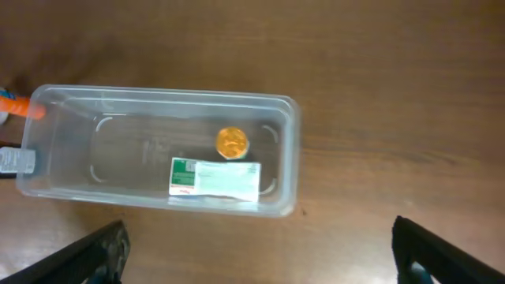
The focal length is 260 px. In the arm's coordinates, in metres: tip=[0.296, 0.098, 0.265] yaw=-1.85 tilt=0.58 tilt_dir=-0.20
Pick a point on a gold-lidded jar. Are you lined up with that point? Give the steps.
Gold-lidded jar: pixel (232, 142)
Going straight down, the gripper lands at: (261, 194)
Gap right in the picture ≈ -0.036 m
Gap up in the picture ≈ 0.068 m
Picture right, in the arm's axes = (cos(yaw), sin(yaw)) = (cos(-1.85), sin(-1.85)) = (-0.276, -0.961)
Picture up, in the arm's axes = (-sin(yaw), cos(yaw)) = (0.961, -0.276)
Move = gap right · picture right + gap up · picture up = -0.036 · (-0.276, -0.961) + 0.068 · (0.961, -0.276) = (0.075, 0.016) m
New position = tip + move = (0.296, 0.098) + (0.075, 0.016) = (0.371, 0.114) m
Distance to move = √(0.075² + 0.016²) = 0.077 m
Lined up (within 0.02 m)? 0.077 ≥ 0.02, so no
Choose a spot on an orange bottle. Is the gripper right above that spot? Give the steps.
Orange bottle: pixel (14, 103)
Going straight down, the gripper lands at: (261, 194)
Gap right in the picture ≈ -0.350 m
Gap up in the picture ≈ 0.125 m
Picture right, in the arm's axes = (cos(yaw), sin(yaw)) = (cos(-1.85), sin(-1.85)) = (-0.276, -0.961)
Picture up, in the arm's axes = (-sin(yaw), cos(yaw)) = (0.961, -0.276)
Move = gap right · picture right + gap up · picture up = -0.350 · (-0.276, -0.961) + 0.125 · (0.961, -0.276) = (0.217, 0.302) m
New position = tip + move = (0.296, 0.098) + (0.217, 0.302) = (0.513, 0.400) m
Distance to move = √(0.217² + 0.302²) = 0.372 m
Lined up (within 0.02 m)? 0.372 ≥ 0.02, so no
